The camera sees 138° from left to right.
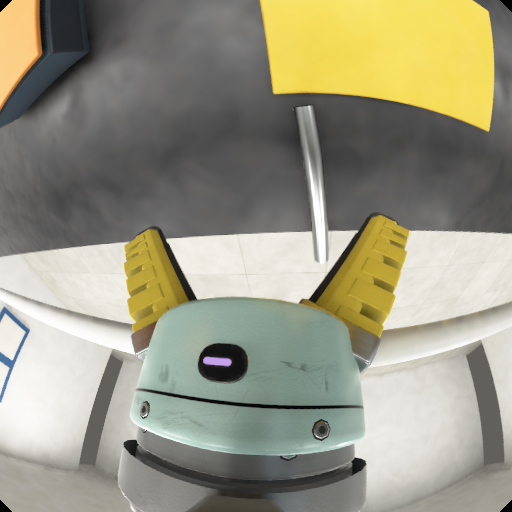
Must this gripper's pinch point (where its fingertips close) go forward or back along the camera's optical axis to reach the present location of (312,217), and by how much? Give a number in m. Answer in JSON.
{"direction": "forward", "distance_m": 0.063}

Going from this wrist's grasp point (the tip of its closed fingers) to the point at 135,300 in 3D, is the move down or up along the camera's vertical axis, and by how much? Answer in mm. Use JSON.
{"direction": "down", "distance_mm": 27}

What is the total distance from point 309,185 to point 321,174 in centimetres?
1.4

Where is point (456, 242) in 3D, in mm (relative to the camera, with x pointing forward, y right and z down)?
(1181, 1622, -109)

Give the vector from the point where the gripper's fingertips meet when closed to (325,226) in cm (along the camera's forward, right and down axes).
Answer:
(6.6, 5.9, -1.7)

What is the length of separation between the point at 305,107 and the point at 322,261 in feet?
0.480

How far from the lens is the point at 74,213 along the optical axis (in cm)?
21.2

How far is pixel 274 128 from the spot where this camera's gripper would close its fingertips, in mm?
92

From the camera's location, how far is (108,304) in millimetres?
2317

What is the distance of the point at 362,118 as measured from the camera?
0.127m

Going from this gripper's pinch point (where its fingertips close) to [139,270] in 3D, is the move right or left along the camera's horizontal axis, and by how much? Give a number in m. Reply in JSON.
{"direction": "left", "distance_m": 0.057}

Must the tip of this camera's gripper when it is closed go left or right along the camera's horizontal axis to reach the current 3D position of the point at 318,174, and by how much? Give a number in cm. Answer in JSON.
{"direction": "right", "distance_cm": 4.5}

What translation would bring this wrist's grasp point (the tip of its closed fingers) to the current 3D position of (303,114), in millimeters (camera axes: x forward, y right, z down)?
(3, 29, -87)

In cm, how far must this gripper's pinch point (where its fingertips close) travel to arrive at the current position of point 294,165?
8.4

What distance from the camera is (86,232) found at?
9.21 inches

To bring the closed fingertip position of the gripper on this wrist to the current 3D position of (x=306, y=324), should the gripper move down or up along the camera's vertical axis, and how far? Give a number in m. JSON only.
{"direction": "down", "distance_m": 0.024}

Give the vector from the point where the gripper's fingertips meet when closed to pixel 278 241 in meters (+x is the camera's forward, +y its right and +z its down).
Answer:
(1.253, 0.142, -0.084)

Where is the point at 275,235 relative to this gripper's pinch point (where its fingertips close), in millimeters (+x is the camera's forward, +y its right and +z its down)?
(1222, 120, -120)

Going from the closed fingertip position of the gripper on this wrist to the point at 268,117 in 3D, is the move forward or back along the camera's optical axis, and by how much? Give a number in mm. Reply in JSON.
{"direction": "forward", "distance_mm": 19}
